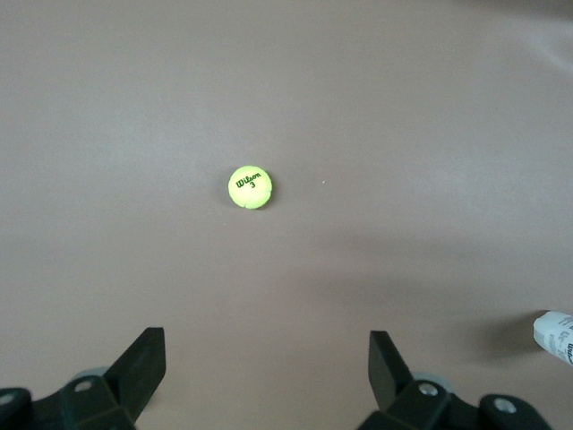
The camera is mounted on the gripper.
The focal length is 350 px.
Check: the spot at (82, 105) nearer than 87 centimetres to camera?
yes

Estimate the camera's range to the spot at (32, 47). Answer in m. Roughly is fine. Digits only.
0.57

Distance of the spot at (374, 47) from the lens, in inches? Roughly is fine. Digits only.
23

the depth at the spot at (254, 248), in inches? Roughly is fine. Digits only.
24

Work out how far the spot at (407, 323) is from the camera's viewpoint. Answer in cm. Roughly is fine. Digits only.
62

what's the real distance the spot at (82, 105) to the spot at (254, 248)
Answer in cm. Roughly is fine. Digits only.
38

